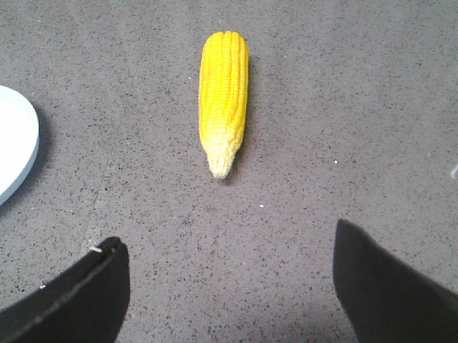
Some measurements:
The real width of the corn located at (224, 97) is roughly 4.7 centimeters.
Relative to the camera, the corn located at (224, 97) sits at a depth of 33.0 centimeters.
